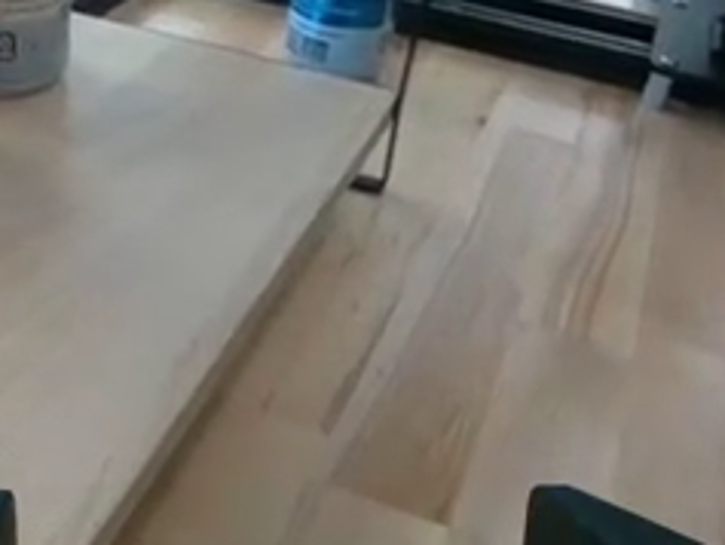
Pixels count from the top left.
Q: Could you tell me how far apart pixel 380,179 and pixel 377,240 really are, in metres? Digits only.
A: 0.044
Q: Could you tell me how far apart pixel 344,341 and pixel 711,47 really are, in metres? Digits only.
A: 0.347
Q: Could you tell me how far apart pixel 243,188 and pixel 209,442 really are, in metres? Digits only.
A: 0.094
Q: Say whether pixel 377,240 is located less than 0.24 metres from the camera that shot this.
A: no
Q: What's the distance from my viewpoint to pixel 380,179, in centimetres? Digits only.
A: 46.6
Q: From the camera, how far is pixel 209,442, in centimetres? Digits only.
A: 31.2
